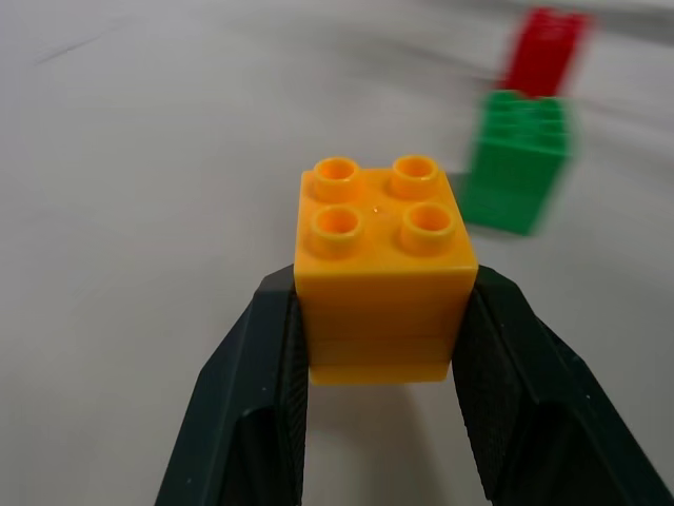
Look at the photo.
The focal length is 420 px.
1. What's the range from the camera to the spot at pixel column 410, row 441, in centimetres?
Depth: 9.4 cm.
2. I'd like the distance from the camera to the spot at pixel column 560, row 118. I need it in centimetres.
It's roughly 14.3 cm from the lens.
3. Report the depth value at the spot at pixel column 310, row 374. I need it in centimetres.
About 9.1 cm.
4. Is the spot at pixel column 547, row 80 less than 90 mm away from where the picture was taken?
no
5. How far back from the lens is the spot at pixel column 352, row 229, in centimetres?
Its depth is about 7.9 cm.
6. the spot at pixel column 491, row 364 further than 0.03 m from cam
yes
